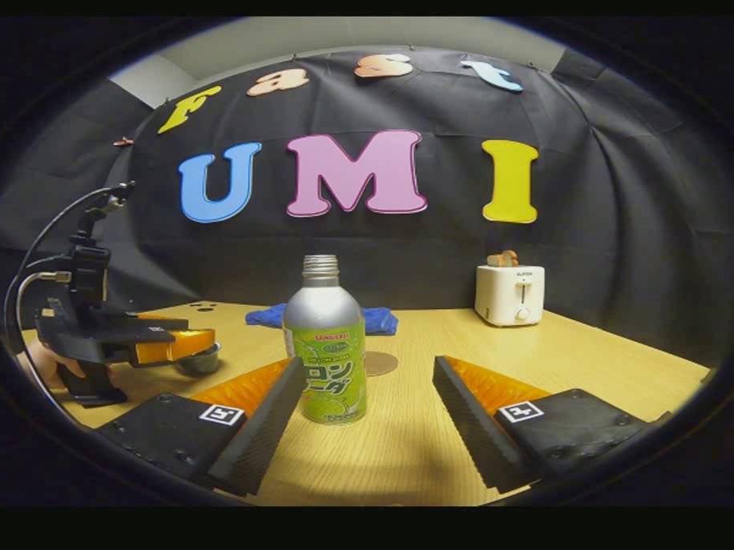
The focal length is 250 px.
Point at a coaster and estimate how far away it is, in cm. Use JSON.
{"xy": [381, 363], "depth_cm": 35.8}
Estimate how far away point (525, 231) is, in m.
0.601
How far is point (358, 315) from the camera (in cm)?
19.5
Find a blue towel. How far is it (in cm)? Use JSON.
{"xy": [381, 320], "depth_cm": 53.9}
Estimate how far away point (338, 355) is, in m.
0.178
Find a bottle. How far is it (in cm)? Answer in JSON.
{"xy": [324, 324], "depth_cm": 17.4}
